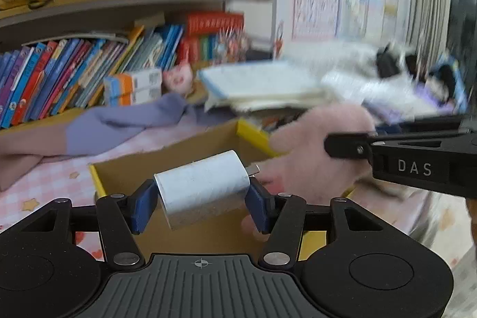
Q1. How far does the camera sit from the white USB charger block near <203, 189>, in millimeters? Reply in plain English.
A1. The camera sees the white USB charger block near <203, 189> at a depth of 128 millimeters.

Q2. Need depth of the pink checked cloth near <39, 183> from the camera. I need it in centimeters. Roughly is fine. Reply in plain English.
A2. From where the picture was taken, the pink checked cloth near <39, 183> is about 42 centimeters away.

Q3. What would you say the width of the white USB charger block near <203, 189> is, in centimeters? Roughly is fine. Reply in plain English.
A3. From the image, the width of the white USB charger block near <203, 189> is estimated at 3 centimeters.

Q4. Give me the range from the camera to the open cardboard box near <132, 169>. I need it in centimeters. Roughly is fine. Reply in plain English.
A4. In camera coordinates, the open cardboard box near <132, 169> has a depth of 33 centimeters.

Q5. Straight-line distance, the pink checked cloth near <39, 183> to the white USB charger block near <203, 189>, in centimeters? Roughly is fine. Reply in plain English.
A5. The segment joining the pink checked cloth near <39, 183> and the white USB charger block near <203, 189> has a length of 44 centimeters.

